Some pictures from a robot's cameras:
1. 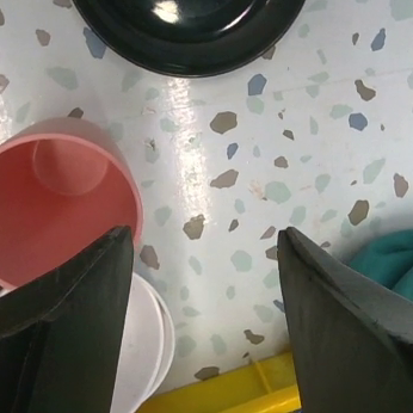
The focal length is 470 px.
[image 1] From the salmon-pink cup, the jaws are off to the right as seen in the photo.
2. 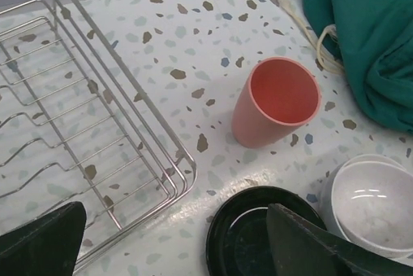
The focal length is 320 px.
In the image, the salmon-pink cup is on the right.
